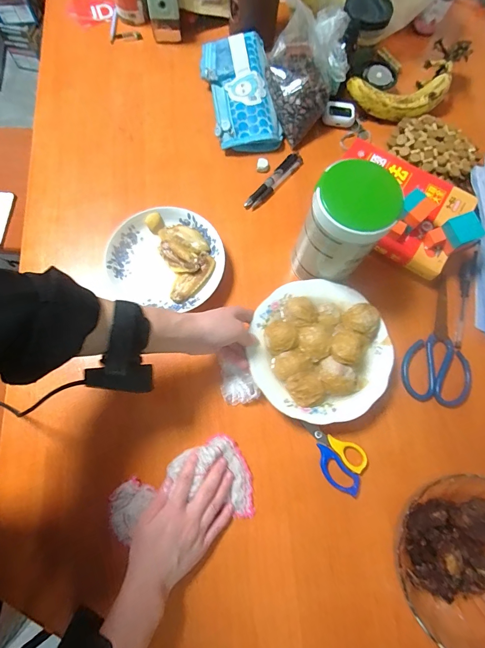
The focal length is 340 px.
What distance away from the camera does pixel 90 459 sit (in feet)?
1.471

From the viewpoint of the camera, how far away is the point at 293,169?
0.585 m

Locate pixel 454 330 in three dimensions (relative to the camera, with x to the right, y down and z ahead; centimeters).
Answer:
(32.2, 1.0, 51.1)

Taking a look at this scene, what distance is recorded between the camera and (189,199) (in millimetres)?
558

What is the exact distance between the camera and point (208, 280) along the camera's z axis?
19.77 inches

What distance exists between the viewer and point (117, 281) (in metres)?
0.495

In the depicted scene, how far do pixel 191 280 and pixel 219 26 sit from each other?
21.28 inches

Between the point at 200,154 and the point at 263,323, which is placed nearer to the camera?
the point at 263,323

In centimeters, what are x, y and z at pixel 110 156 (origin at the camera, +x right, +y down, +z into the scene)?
(-22.7, -28.6, 57.5)

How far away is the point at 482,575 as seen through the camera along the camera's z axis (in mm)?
405

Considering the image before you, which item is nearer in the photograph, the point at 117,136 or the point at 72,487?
the point at 72,487

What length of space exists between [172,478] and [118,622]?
14.1 centimetres

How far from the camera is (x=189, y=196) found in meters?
0.560

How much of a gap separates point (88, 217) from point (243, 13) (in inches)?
18.16

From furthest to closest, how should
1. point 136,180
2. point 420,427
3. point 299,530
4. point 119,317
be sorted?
point 136,180, point 420,427, point 299,530, point 119,317

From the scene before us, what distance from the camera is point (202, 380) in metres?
0.477

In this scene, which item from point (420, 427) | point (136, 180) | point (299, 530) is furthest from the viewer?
point (136, 180)

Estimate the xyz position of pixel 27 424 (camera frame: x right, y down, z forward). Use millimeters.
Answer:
(-286, 133, 446)

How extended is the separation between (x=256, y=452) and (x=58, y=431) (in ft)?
0.880

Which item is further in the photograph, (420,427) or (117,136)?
(117,136)

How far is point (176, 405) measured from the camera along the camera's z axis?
464 mm

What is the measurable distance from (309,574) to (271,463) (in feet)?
0.445

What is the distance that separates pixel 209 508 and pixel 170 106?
2.146 ft
